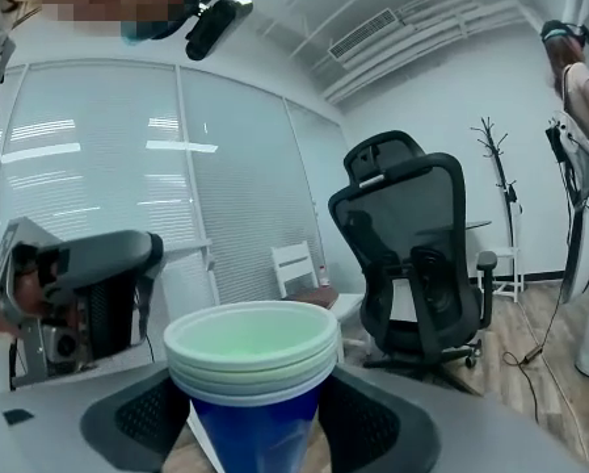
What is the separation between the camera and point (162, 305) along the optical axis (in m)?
0.54

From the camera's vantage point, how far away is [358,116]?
266.0cm

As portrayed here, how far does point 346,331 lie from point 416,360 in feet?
3.55

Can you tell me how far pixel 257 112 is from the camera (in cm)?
161.3

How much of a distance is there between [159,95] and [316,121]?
5.718ft

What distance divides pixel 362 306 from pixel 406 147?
66.5 cm

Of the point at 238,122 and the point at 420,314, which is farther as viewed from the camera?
the point at 238,122

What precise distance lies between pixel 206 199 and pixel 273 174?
63.3 cm

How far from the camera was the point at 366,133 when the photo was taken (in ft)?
8.54

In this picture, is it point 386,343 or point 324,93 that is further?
point 324,93

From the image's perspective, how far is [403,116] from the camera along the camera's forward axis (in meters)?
2.28

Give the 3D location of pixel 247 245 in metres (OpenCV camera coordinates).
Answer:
(-0.307, 0.052, 1.269)

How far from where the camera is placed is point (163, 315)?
53.8 centimetres

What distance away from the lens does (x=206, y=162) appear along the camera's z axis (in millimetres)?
1176

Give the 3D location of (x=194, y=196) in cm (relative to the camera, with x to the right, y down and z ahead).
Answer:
(-57.5, -25.1, 107.0)

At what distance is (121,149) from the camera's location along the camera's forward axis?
2.678 feet

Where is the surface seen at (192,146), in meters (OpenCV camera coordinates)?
(-0.624, -0.597, 1.122)

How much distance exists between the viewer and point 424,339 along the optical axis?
586 millimetres

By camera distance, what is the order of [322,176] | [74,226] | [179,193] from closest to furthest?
1. [74,226]
2. [179,193]
3. [322,176]

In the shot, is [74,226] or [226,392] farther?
[74,226]

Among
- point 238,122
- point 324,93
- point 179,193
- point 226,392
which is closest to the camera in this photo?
point 226,392

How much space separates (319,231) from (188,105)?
1455 millimetres

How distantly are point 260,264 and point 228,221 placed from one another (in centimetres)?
35.8
